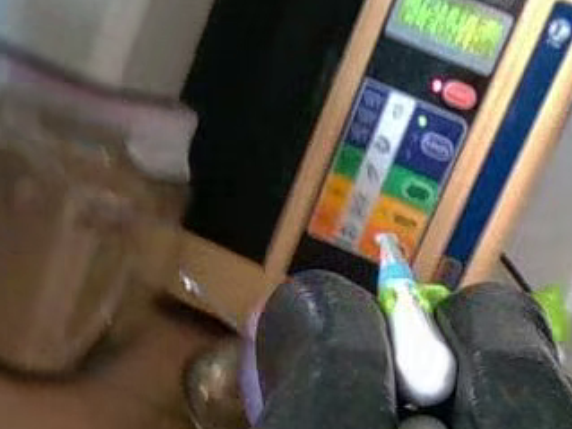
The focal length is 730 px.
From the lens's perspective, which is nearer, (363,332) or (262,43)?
(363,332)

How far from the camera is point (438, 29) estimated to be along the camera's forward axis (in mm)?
424

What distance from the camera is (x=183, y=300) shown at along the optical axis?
47.7cm

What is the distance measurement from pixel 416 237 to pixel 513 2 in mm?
146

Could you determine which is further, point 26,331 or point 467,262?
point 467,262

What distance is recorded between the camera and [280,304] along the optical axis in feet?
0.315

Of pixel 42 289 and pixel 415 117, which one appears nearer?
pixel 42 289

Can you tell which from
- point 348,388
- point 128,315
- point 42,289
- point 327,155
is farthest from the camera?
point 327,155

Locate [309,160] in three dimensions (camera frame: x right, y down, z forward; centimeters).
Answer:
(1.4, -3.2, 44.7)

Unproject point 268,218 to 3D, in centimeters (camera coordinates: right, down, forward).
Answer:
(-1.1, 0.3, 45.7)

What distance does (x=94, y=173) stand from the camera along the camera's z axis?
1.112 feet

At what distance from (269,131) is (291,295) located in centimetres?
36.1

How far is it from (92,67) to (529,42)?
0.242m

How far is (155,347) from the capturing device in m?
0.439

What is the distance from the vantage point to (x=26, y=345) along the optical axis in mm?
349

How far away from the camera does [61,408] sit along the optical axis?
0.351 metres

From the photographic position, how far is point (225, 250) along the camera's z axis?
18.35 inches

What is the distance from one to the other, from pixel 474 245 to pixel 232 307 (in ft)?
0.523

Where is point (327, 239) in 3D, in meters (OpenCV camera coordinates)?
(0.026, 0.016, 0.450)

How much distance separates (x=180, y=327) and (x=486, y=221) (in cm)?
20.7

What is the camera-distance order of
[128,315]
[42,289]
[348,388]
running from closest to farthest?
[348,388] → [42,289] → [128,315]

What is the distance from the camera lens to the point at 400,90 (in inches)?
17.01

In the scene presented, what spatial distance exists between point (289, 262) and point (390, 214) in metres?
0.071
